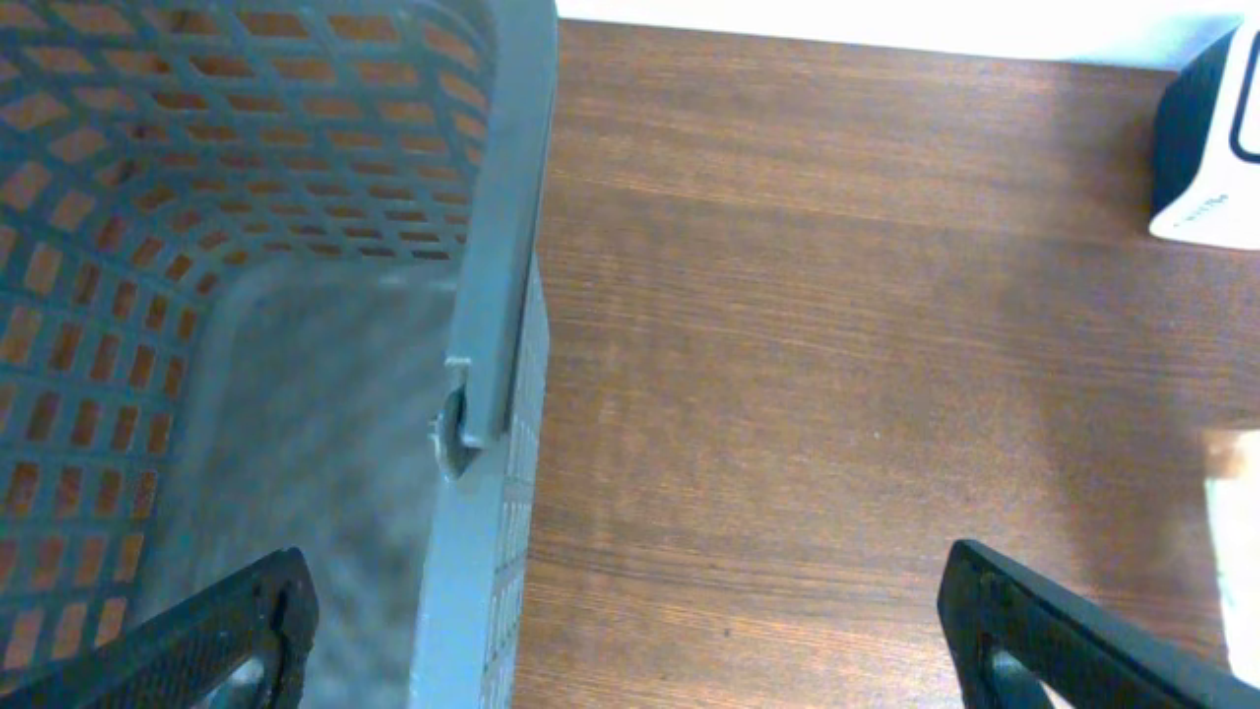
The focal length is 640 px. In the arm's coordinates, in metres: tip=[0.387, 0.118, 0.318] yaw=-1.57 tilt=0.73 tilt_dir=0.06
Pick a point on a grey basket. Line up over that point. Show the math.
Grey basket: pixel (235, 296)
Spot straight below the gripper: (657, 548)
Gap right in the image ≈ -0.280 m
Gap up in the image ≈ 0.158 m
Image right, in the arm's axes = (cos(yaw), sin(yaw)) = (cos(-1.57), sin(-1.57)) = (0.001, -1.000)
Image up, in the arm's axes = (-sin(yaw), cos(yaw)) = (1.000, 0.001)
Move = gap right · image right + gap up · image up = -0.280 · (0.001, -1.000) + 0.158 · (1.000, 0.001) = (0.158, 0.280) m
Goal = tip + move = (0.387, 0.118) + (0.158, 0.280) = (0.545, 0.398) m
Length of the move = √(0.158² + 0.280²) = 0.322 m
Already lined up (within 0.02 m)? 0.322 ≥ 0.02, so no
